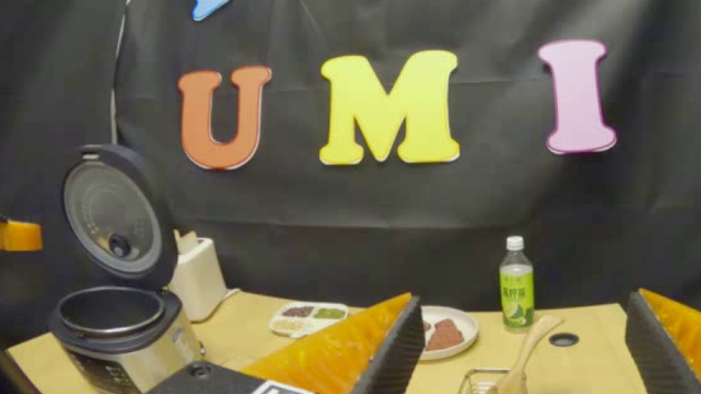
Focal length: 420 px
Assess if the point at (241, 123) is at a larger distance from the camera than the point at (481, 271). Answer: yes
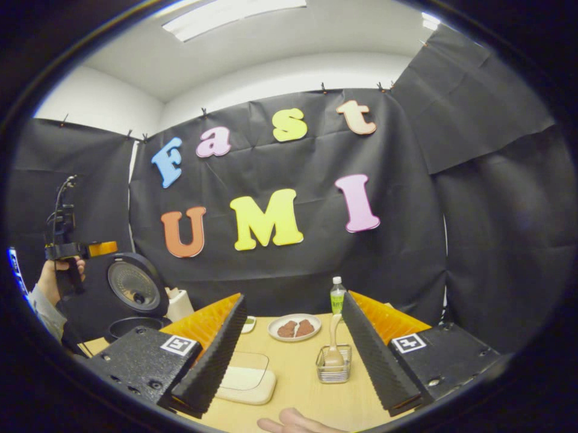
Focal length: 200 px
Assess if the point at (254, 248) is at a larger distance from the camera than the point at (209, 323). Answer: yes
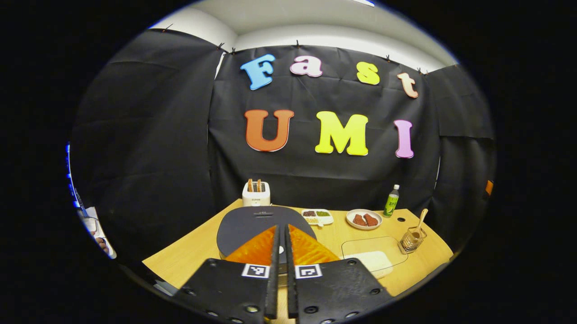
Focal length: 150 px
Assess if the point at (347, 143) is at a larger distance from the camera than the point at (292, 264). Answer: yes
